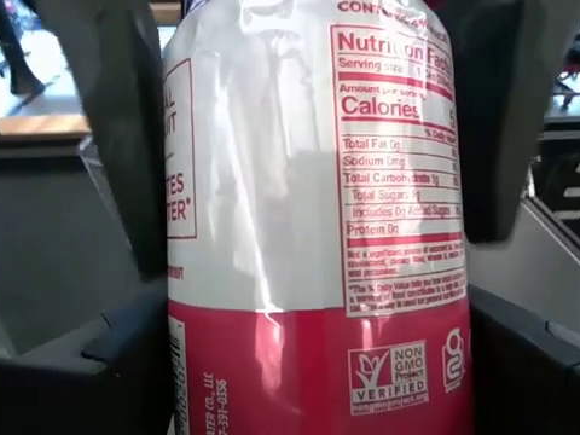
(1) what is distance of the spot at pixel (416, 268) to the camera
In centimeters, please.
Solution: ~7.1 centimeters
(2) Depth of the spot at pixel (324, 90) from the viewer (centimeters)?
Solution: ~7.0 centimeters
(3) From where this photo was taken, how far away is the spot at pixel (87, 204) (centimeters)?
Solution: ~44.7 centimeters
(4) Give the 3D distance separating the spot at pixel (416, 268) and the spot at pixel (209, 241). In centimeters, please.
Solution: ~3.8 centimeters
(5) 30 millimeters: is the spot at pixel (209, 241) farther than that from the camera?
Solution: Yep
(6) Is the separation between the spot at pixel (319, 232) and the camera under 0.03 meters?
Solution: Nope
